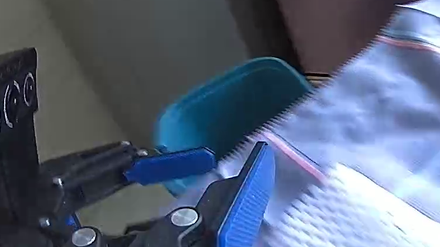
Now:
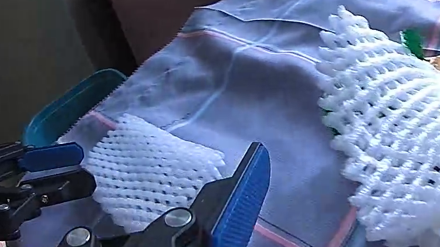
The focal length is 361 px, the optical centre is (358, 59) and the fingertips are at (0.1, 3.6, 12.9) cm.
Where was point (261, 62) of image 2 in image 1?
out of view
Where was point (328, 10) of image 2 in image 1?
out of view
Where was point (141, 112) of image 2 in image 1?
[350, 154]
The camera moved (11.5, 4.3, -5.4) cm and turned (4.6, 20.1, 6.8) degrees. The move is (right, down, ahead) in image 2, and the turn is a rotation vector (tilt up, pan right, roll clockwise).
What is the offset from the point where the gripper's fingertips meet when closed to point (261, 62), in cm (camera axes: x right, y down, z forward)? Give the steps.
Match in image 1: out of view, so can't triangulate
Estimated depth ≈ 31.0 cm
Right of the camera ≈ -8.6 cm
Down from the camera ≈ 0.3 cm
Offset = (right, down, depth) − fingertips = (-8.6, 0.3, 31.0) − (0.1, 3.6, 12.9) = (-8.7, -3.3, 18.1) cm
Would closing now pinch that exact spot? no
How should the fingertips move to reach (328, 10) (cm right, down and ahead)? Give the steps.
Match in image 1: out of view, so can't triangulate
Estimated depth ≈ 38.1 cm
Right of the camera = (x − centre x) × depth / focal length = (328 − 358) × 38.1 / 361 = -3.2 cm
Down from the camera = (y − centre y) × depth / focal length = (10 − 59) × 38.1 / 361 = -5.2 cm
Offset = (right, down, depth) − fingertips = (-3.2, -5.2, 38.1) − (0.1, 3.6, 12.9) = (-3.3, -8.8, 25.2) cm
Would closing now pinch that exact spot? no
